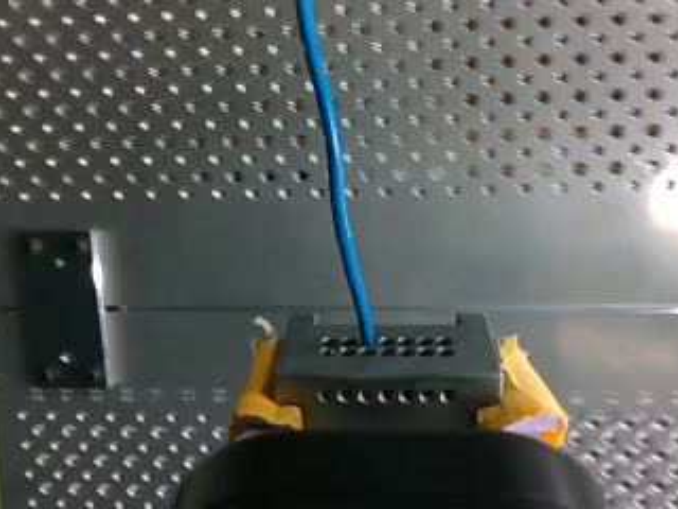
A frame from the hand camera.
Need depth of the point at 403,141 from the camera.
371 millimetres
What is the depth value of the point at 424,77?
361 millimetres
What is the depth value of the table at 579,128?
357 millimetres
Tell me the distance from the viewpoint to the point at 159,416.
412 millimetres
